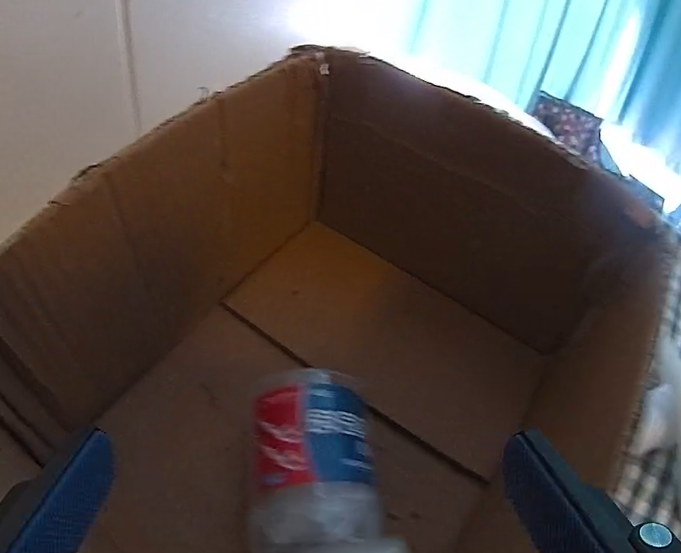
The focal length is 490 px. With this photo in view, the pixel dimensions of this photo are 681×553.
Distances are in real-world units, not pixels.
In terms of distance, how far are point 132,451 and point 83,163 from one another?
246mm

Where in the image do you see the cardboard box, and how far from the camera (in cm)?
(185, 234), 23.7 cm

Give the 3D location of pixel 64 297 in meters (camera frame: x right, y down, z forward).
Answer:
(-0.119, 0.008, 0.187)

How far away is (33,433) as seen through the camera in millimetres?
196

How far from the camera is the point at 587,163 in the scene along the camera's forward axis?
0.199m

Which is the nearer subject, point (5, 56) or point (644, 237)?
point (644, 237)

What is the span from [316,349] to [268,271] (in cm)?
6.5

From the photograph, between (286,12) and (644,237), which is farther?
(286,12)

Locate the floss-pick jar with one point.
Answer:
(316, 458)

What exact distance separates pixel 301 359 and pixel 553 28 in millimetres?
1159

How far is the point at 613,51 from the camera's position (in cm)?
152.7

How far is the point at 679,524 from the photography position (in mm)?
232

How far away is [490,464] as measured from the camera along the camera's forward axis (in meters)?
0.241

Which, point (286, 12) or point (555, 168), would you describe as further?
point (286, 12)

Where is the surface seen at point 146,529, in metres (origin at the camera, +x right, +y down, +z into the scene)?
(-0.098, 0.130, 0.211)

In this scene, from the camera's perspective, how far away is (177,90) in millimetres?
389

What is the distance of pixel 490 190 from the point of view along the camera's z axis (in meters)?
0.236

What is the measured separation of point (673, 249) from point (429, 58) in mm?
754

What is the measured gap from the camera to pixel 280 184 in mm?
280
